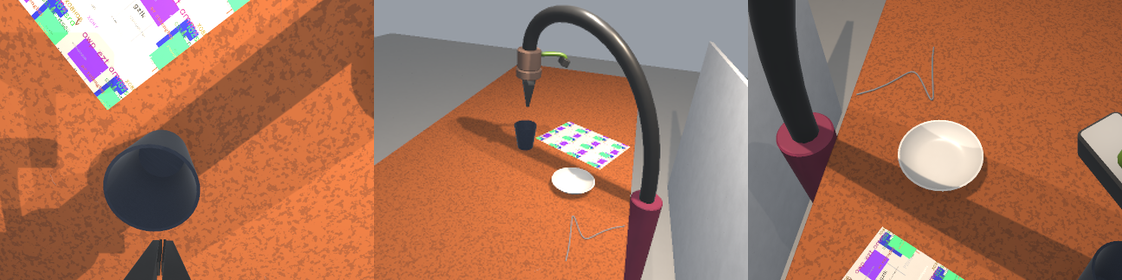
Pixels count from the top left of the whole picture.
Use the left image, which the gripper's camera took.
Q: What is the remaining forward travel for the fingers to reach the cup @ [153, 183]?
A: 14.8 cm
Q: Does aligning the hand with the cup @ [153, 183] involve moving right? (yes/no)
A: no
